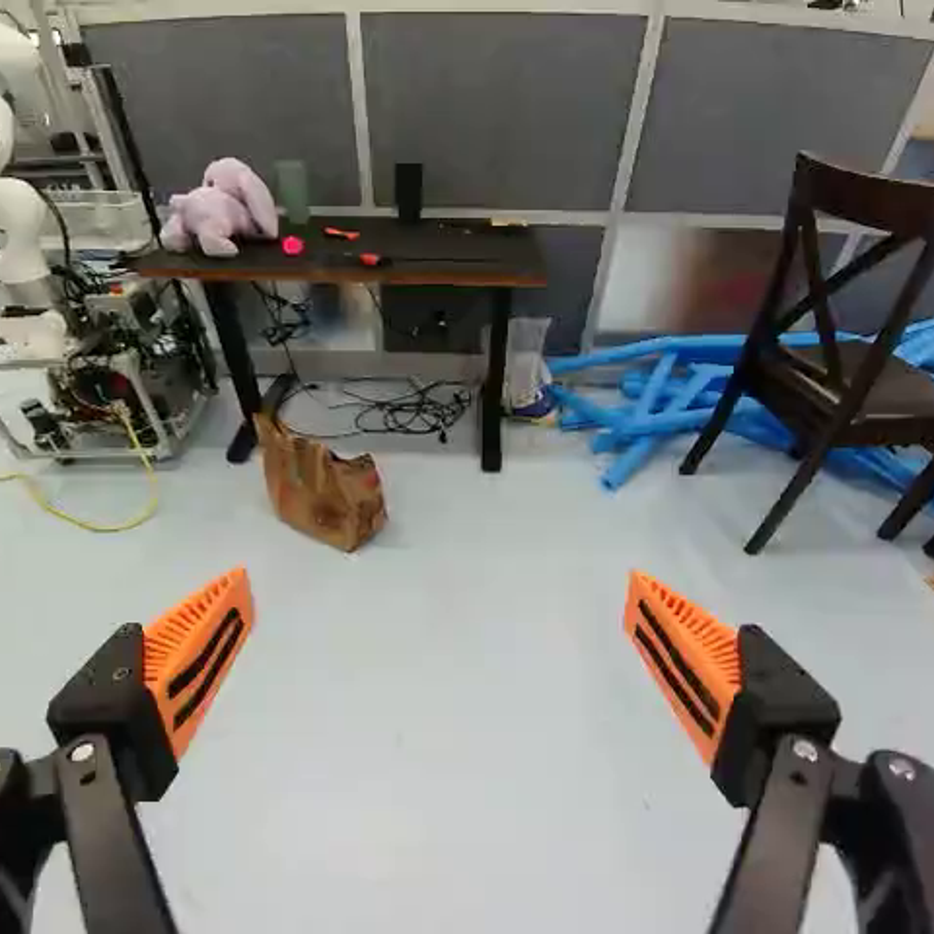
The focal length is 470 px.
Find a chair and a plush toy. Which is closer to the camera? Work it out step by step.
Chair: at (915, 405), depth ~ 104.2 cm
Plush toy: at (218, 209), depth ~ 116.8 cm
Depths: 104.2 < 116.8
Answer: chair
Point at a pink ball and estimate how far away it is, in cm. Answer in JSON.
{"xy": [292, 244], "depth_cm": 123.5}
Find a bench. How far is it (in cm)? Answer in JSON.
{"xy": [481, 253], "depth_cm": 126.5}
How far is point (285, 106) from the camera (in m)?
1.44
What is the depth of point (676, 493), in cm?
147.6
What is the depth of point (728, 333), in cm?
183.3
